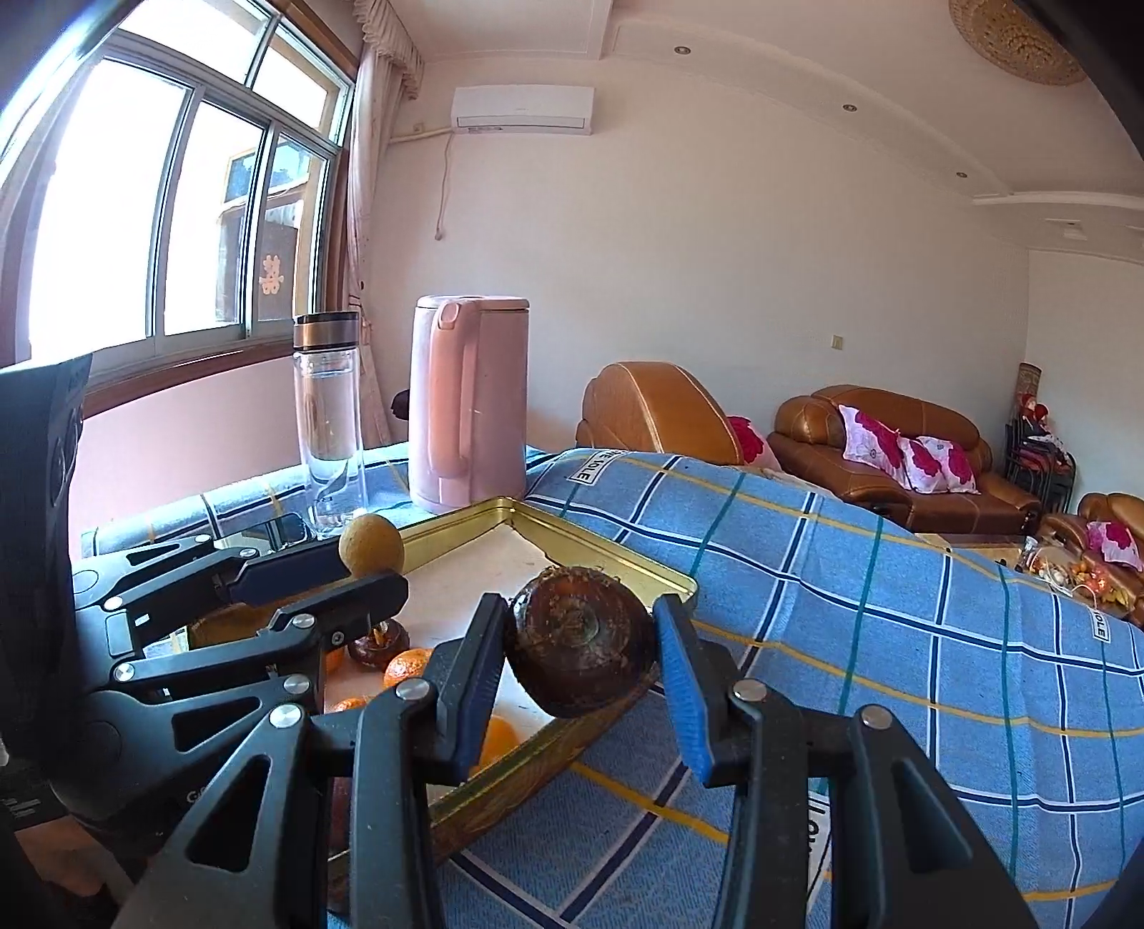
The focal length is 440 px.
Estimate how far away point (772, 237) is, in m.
2.158
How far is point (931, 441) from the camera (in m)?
2.134
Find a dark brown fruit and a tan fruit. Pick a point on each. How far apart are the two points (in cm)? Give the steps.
Dark brown fruit: at (581, 640), depth ≈ 10.7 cm
Tan fruit: at (370, 547), depth ≈ 15.1 cm
Difference in the image plane ≈ 8.0 cm
Depth difference = 15.1 - 10.7 = 4.4 cm
Total distance = sqrt(difference in the image plane^2 + depth difference^2) = sqrt(8.0^2 + 4.4^2) = 9.1 cm
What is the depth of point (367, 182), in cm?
161.3
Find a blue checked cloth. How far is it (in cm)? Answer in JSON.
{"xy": [859, 594], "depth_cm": 31.3}
